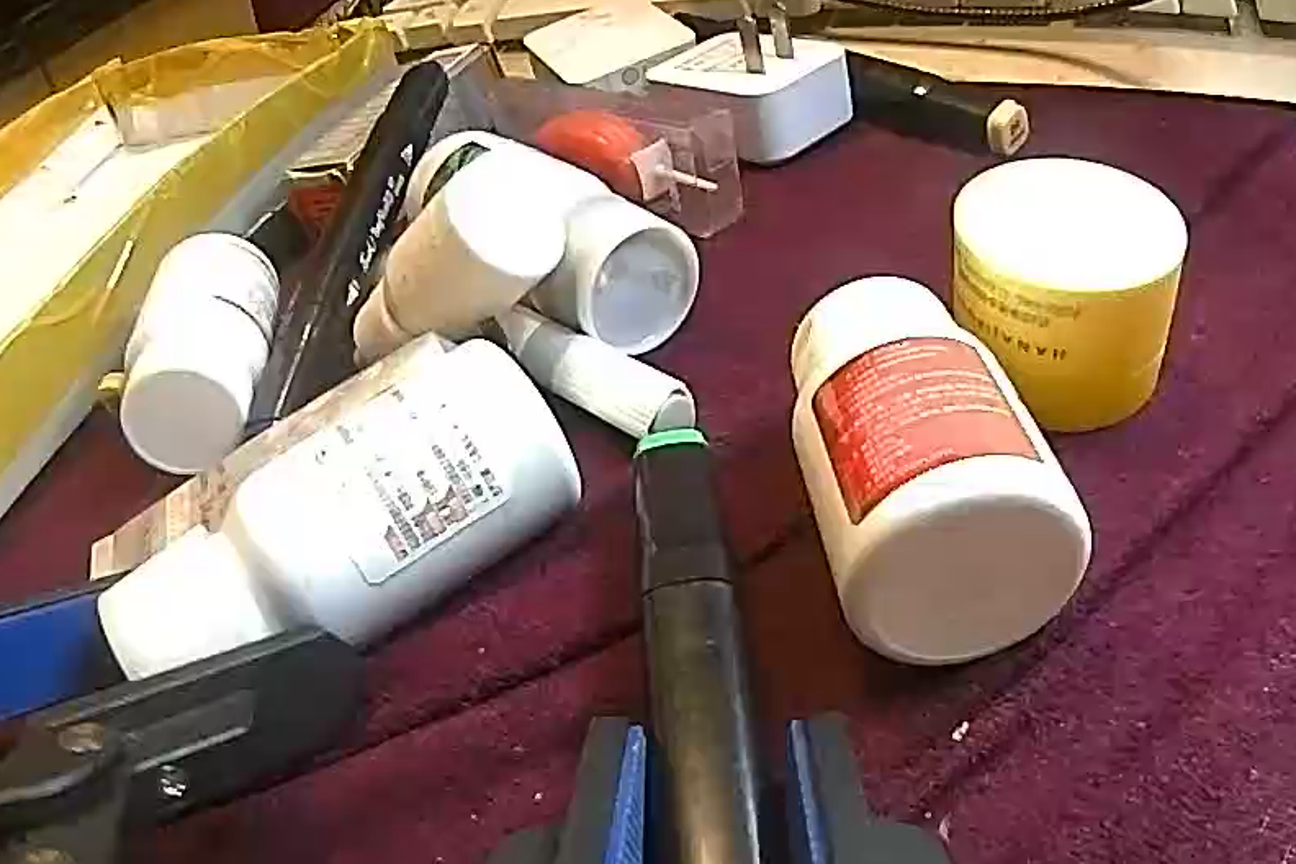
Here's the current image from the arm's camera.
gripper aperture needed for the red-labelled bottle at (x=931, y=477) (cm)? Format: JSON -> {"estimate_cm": 3}
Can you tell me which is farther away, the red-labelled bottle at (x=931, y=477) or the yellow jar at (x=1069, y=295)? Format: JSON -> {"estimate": "yellow jar"}
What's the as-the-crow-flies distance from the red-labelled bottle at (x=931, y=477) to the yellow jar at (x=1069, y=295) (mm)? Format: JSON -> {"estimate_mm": 48}
